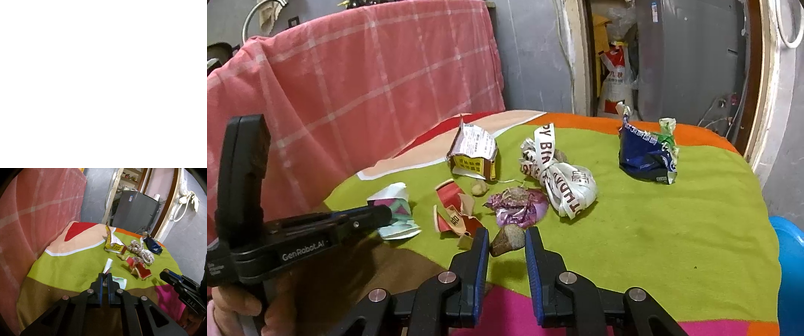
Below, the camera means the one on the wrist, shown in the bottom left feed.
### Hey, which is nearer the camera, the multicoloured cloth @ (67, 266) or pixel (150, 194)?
the multicoloured cloth @ (67, 266)

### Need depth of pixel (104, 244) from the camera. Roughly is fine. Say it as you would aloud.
twenty-two centimetres

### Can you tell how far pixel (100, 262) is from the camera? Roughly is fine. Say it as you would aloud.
sixteen centimetres

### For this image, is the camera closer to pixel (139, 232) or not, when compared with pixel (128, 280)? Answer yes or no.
no

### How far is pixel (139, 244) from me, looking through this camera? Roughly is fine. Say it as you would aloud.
twenty-two centimetres

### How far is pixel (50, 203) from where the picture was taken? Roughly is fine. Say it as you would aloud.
twelve centimetres

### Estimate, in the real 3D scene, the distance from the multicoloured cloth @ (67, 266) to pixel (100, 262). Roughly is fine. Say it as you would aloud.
six centimetres

